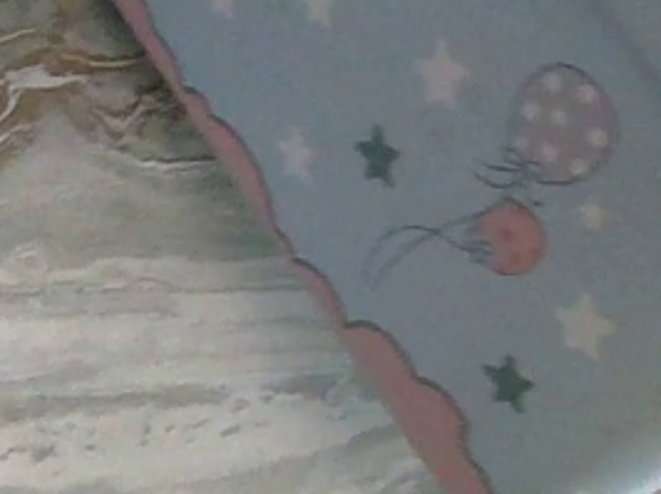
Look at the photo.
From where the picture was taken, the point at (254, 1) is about 12.5 cm away.
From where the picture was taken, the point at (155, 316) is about 14.2 cm away.
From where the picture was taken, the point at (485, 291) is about 11.1 cm away.
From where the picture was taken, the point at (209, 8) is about 13.0 cm away.
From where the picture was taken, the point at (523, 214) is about 10.5 cm away.
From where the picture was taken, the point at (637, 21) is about 9.0 cm away.
